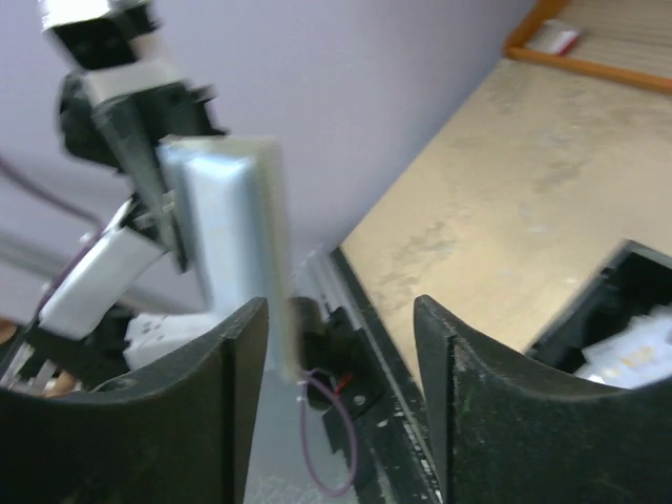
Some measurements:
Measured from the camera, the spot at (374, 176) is 81.4 centimeters away.
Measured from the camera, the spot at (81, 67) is 26.5 centimeters away.
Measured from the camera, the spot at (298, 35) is 63.4 centimeters away.
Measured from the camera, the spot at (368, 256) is 75.5 centimeters away.
